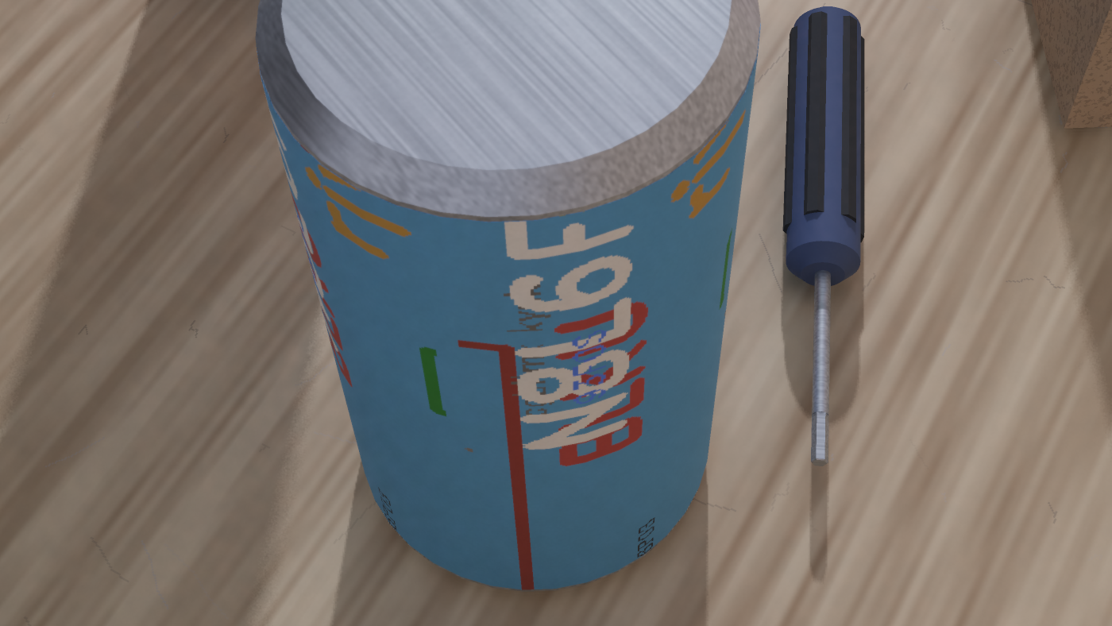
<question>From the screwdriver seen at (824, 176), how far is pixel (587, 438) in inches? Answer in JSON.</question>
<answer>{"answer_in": 4.1}</answer>
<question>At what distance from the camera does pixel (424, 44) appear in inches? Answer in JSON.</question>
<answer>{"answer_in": 8.1}</answer>
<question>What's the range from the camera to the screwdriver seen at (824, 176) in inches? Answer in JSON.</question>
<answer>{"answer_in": 12.8}</answer>
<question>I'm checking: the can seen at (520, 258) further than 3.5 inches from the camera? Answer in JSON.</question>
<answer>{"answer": true}</answer>
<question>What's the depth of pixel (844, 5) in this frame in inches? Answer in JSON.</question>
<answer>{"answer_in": 14.6}</answer>
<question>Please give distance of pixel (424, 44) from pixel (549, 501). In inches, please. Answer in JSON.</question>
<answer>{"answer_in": 3.4}</answer>
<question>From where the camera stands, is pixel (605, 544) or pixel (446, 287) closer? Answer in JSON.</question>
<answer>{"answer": "pixel (446, 287)"}</answer>
